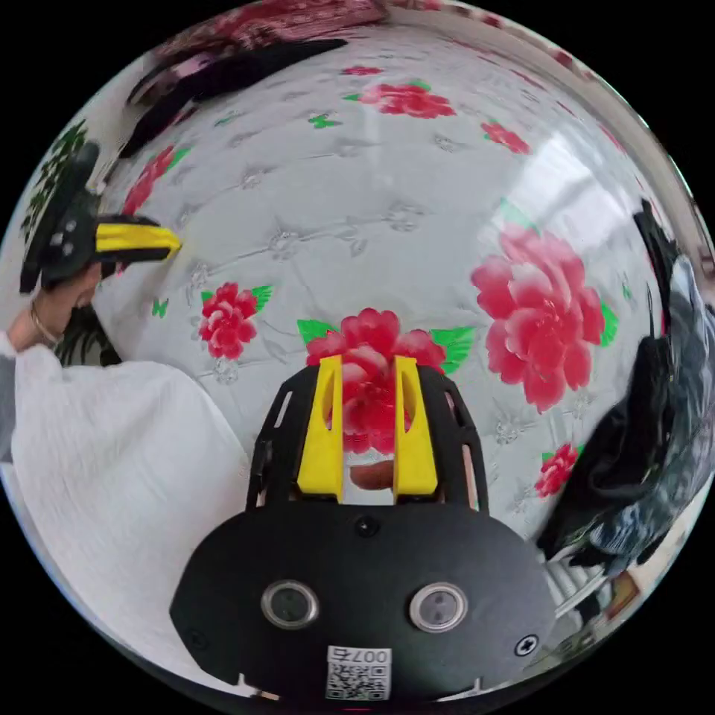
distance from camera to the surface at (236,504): 0.215 metres.
